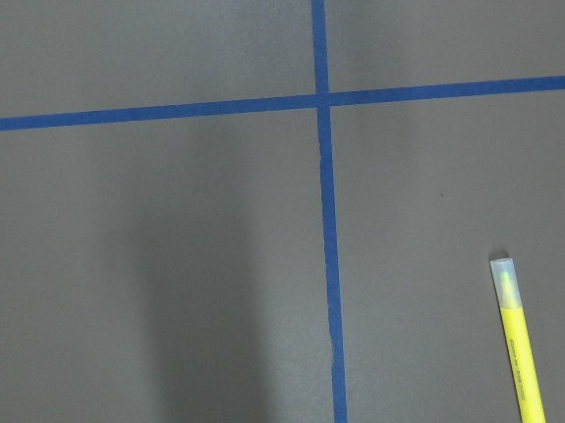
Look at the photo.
I want to know how far the point at x=378, y=363 is from the camera. Answer in centimeters. A rough figure will do. Tell me briefly.

Approximately 36 cm.

Please tell me the depth of the point at x=174, y=37 as seen from the camera. Answer in centimeters. A rough figure will do. Tell me briefly.

Depth: 35 cm.

The point at x=463, y=58 is how far from the camera? Answer in centimeters. A rough figure will do. Tell me briefly.

Around 34 cm.

For this image, determine the depth of the point at x=41, y=174. Answer in centimeters. A rough figure will do. Tell me briefly.

Maybe 36 cm.

